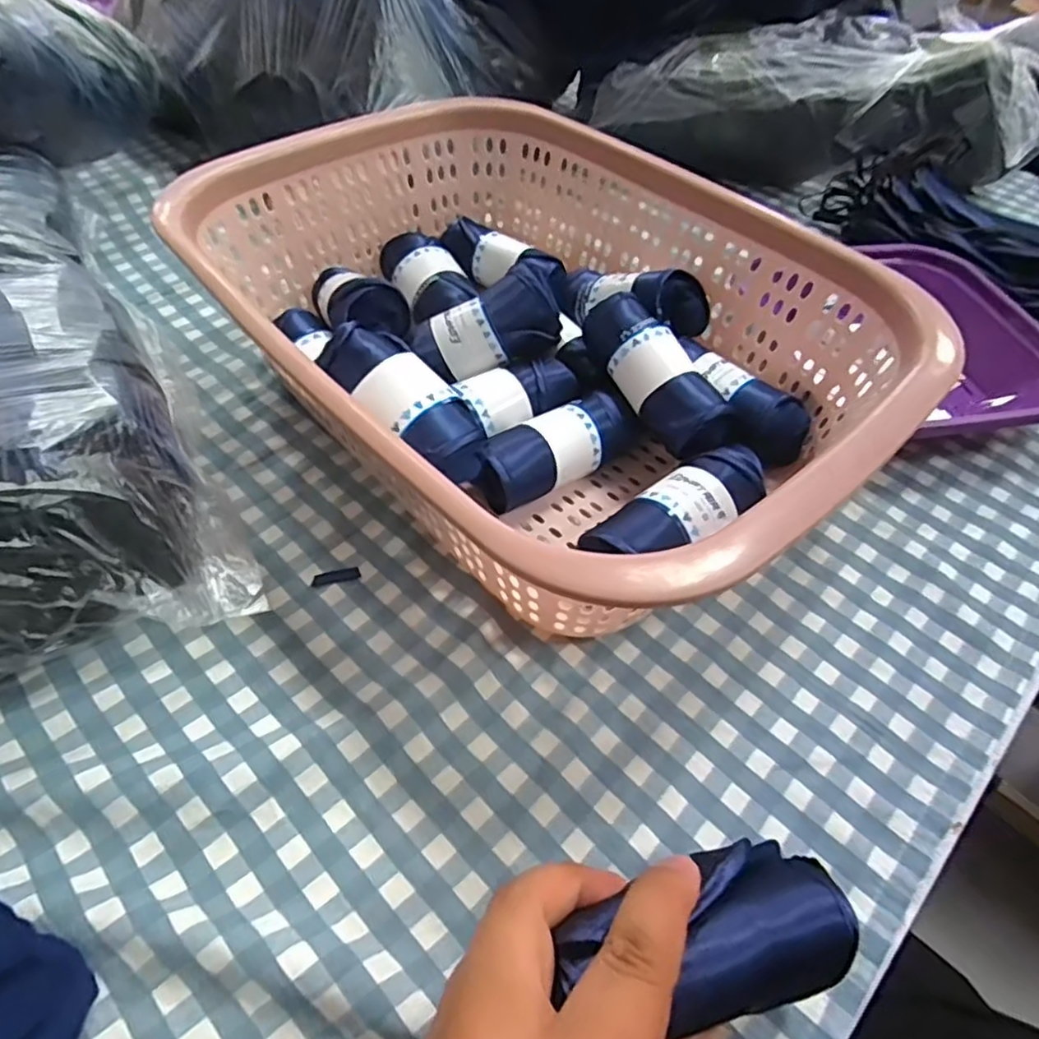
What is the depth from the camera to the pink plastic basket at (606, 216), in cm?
36.7
